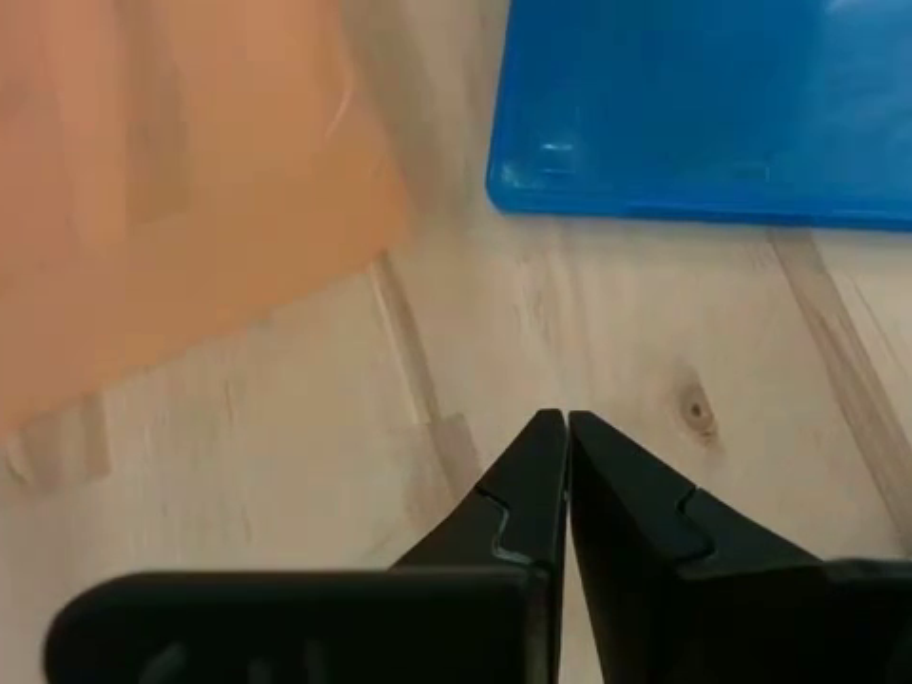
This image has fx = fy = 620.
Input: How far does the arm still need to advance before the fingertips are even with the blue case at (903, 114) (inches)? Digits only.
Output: 3.4
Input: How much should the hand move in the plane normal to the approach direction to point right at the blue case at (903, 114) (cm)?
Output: right 9.8, up 5.4
